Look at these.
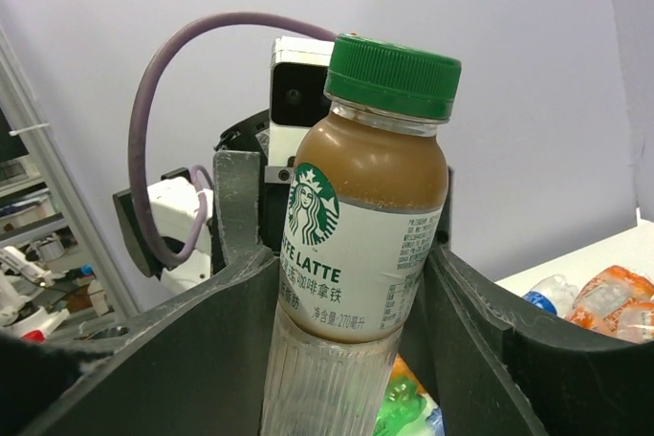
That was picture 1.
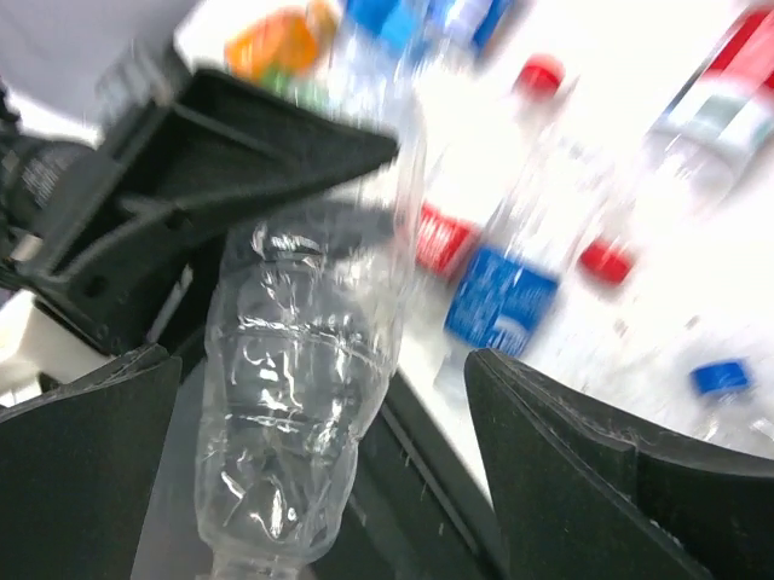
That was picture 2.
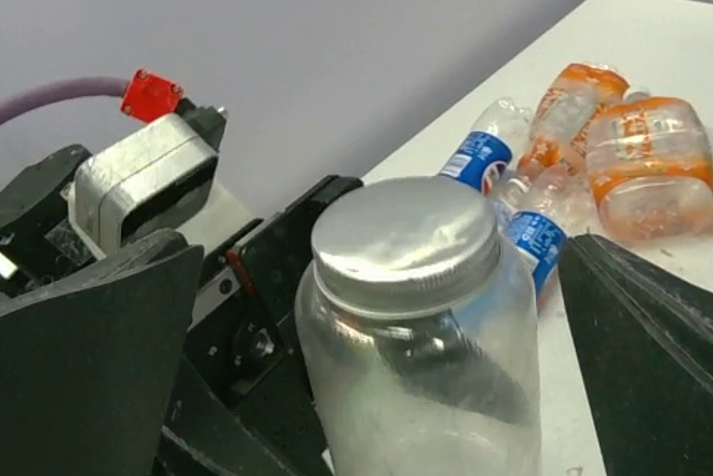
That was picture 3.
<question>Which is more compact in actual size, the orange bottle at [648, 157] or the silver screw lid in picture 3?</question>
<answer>The silver screw lid.</answer>
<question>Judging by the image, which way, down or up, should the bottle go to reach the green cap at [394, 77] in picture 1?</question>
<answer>Up.</answer>
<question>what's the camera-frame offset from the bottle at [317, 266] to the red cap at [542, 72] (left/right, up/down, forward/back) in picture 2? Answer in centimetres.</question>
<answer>Right by 16.7cm; up by 15.6cm; forward by 19.1cm.</answer>
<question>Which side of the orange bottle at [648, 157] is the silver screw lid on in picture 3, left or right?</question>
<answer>Left.</answer>
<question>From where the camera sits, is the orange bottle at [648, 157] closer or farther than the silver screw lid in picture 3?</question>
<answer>Farther.</answer>
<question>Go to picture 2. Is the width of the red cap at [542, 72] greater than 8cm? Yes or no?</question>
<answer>No.</answer>
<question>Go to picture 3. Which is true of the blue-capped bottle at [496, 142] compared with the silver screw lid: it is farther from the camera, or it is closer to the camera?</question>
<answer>Farther.</answer>
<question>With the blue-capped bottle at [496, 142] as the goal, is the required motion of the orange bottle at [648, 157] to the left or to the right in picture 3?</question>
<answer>Left.</answer>
